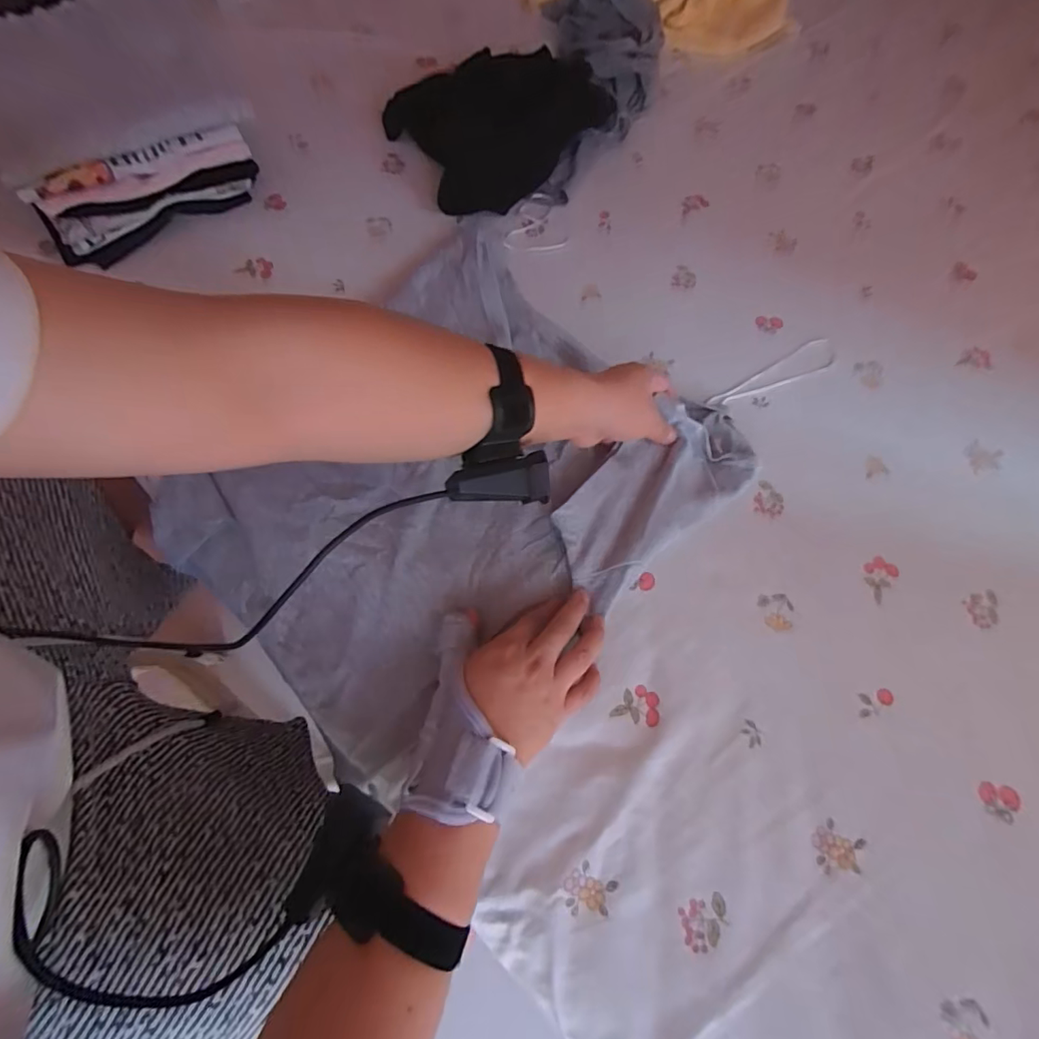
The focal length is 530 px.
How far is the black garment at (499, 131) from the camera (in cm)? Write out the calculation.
Edge pixels: (439, 209), (606, 89)
Physical size ~ 25.4 cm
Size in pixels = sqrt((606 - 439)**2 + (209 - 89)**2) = 206 px
Depth = focal length * physical size / size in pixels = 530 * 25.4 / 206 = 65.3 cm
